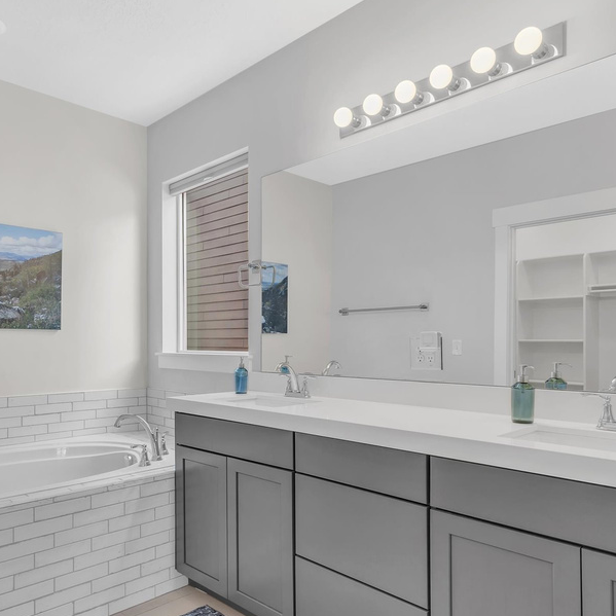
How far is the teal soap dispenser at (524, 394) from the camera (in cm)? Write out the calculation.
Endpoints: (523, 364), (523, 424)
Real size: about 19.3 cm
Size in the image = 424 - 364 = 60 px
Focal length: about 540 px
Distance = focal length * real size / size in the image = 540 * 19.3 / 60 = 173.7 cm
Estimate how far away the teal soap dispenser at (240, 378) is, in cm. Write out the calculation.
Endpoints: (242, 358), (242, 394)
Real size: about 18.9 cm
Size in the image = 394 - 358 = 36 px
Distance = focal length * real size / size in the image = 540 * 18.9 / 36 = 283.5 cm
